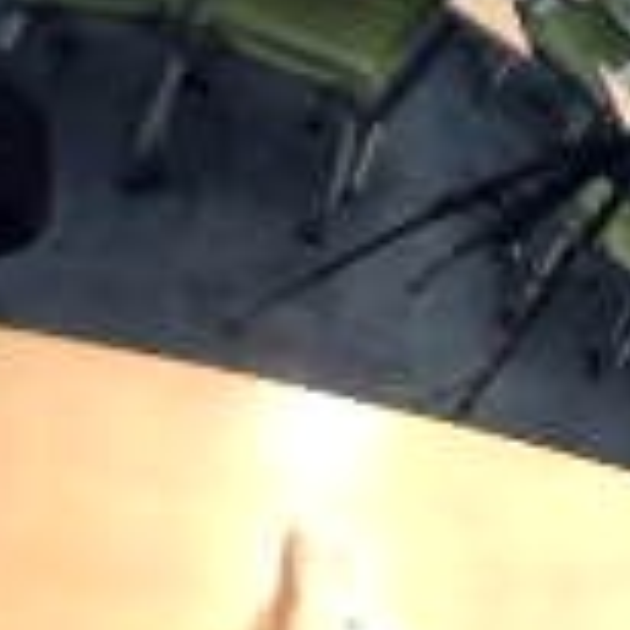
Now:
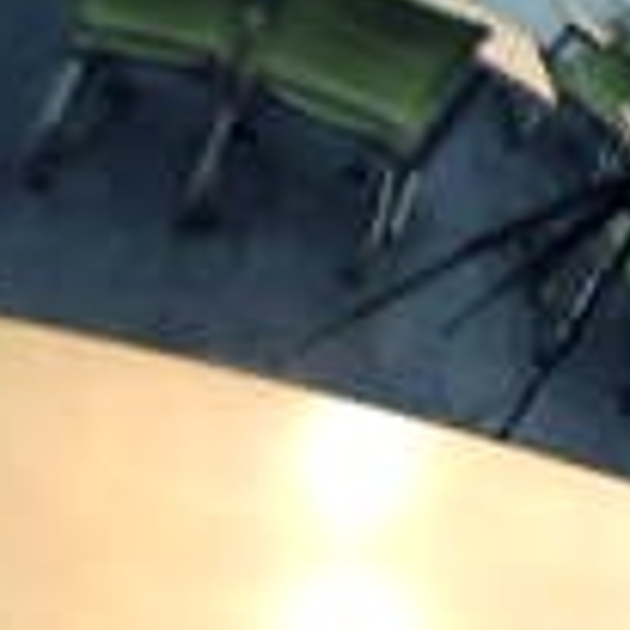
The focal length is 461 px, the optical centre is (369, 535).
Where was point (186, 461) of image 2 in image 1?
[124, 468]
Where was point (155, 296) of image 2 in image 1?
[101, 260]
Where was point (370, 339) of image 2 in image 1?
[329, 300]
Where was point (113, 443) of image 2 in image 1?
[41, 452]
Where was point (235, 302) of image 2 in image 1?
[185, 264]
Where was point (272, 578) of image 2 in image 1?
[225, 593]
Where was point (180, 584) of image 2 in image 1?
[125, 607]
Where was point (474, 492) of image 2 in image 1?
[442, 484]
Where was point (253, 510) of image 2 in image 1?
[202, 519]
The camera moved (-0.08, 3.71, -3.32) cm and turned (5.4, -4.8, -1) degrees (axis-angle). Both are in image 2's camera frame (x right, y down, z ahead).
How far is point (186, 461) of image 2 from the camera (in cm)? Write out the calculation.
Match in image 1: (124, 468)
Lens distortion: too large to triangulate
Depth ~ 34.4 cm
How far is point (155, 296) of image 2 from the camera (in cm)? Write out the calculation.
Match in image 1: (101, 260)
Lens distortion: too large to triangulate
Depth ~ 103.8 cm
